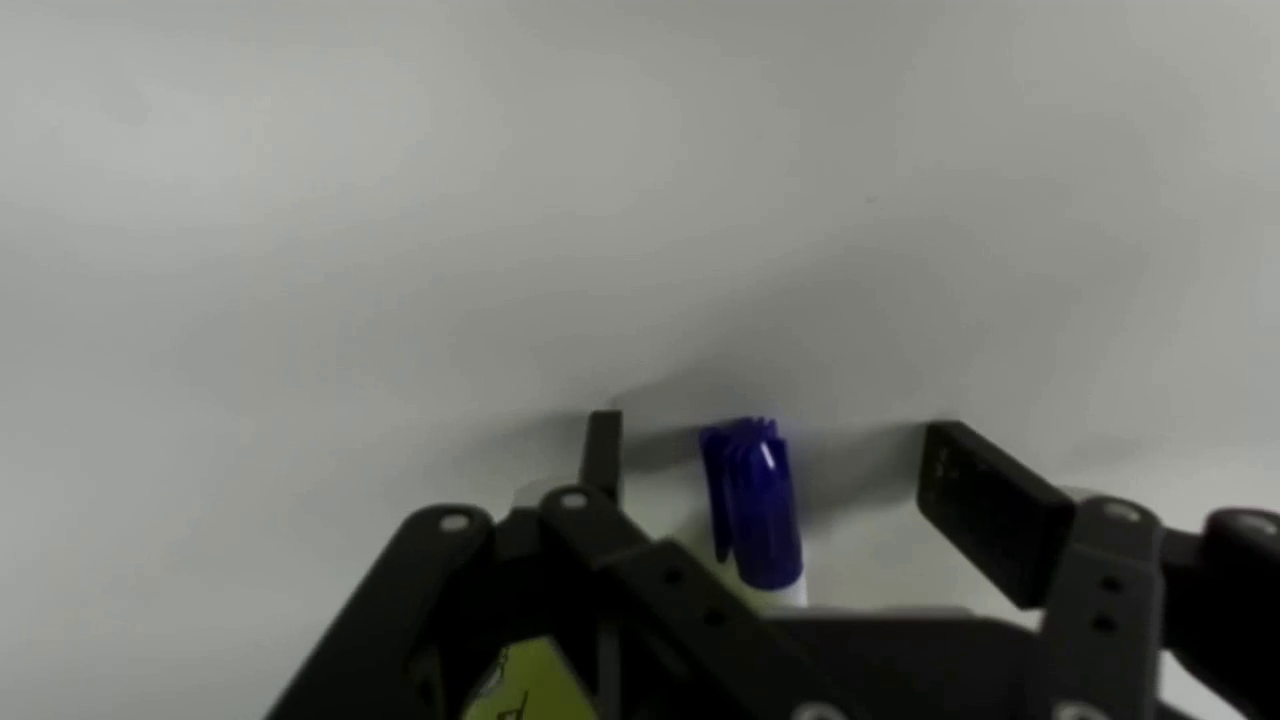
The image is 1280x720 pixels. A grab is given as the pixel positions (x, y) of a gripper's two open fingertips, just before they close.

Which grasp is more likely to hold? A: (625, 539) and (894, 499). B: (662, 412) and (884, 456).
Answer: A

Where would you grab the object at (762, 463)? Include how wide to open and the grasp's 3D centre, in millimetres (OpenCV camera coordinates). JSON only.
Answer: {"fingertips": [[666, 518], [844, 502]], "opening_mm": 42, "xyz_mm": [26, 35, 175]}

